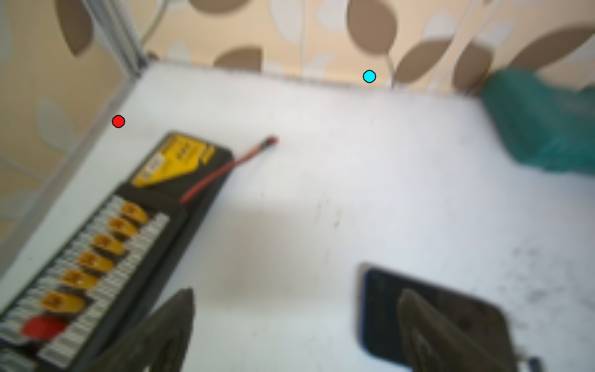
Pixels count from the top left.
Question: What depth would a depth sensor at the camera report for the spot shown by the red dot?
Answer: roughly 300 mm

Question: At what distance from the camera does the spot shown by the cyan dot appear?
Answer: roughly 416 mm

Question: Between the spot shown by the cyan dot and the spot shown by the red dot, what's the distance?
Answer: roughly 438 mm

